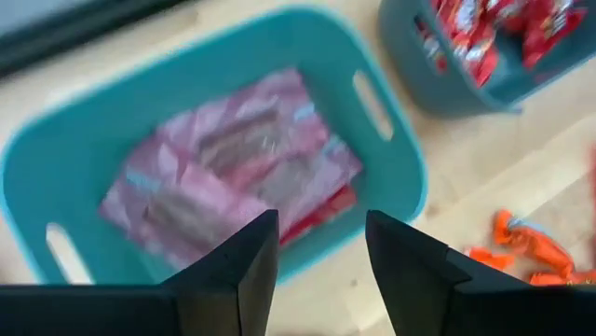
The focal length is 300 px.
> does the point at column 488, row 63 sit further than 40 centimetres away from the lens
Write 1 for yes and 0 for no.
0
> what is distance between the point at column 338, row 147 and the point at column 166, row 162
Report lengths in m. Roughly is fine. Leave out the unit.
0.13
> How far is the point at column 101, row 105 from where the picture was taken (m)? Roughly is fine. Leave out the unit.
0.16
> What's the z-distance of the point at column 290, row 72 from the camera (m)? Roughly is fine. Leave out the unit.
0.22
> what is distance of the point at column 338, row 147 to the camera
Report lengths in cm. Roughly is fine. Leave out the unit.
23
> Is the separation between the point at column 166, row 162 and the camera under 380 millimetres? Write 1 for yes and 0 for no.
1
